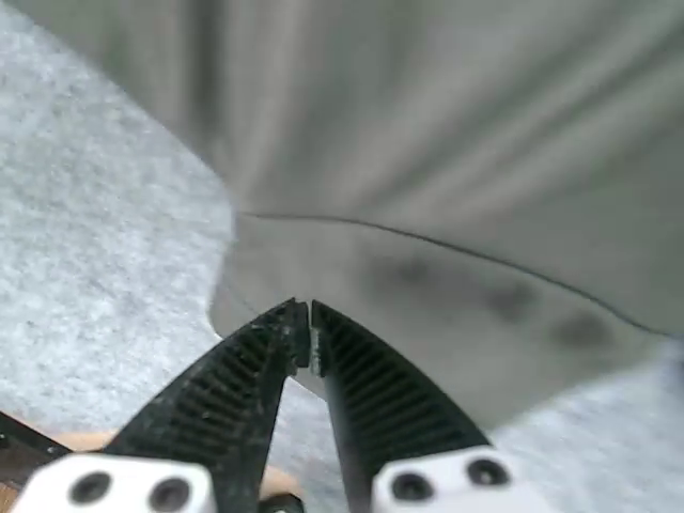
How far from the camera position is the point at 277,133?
0.133 meters

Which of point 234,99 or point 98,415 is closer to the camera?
point 234,99

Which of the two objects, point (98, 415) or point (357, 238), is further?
point (98, 415)

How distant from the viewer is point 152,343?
0.176 m

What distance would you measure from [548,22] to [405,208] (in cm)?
5.8

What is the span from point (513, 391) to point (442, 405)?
0.098m

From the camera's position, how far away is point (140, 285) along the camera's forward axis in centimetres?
16.3

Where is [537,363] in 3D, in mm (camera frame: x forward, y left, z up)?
(170, -70, -40)

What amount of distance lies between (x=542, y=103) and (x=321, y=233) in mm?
70

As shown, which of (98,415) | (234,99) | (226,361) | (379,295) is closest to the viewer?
(226,361)

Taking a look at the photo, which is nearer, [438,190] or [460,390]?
[438,190]

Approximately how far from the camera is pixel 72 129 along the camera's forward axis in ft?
0.447

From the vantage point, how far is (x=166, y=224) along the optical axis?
15.0 cm

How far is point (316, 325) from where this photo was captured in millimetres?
127

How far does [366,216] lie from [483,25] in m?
0.058

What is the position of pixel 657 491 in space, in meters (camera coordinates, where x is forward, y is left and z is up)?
(0.203, -0.135, -0.101)

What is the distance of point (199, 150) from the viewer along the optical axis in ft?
0.449

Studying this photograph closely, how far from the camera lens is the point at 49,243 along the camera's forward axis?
15.6 cm

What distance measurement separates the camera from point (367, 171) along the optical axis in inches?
5.41

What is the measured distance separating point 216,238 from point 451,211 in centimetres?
7.2

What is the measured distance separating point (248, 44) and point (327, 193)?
4.5cm

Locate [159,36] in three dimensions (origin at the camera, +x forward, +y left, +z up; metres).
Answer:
(0.122, 0.044, 0.053)

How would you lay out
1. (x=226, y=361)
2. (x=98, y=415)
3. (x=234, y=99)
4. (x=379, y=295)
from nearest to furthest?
1. (x=226, y=361)
2. (x=234, y=99)
3. (x=379, y=295)
4. (x=98, y=415)
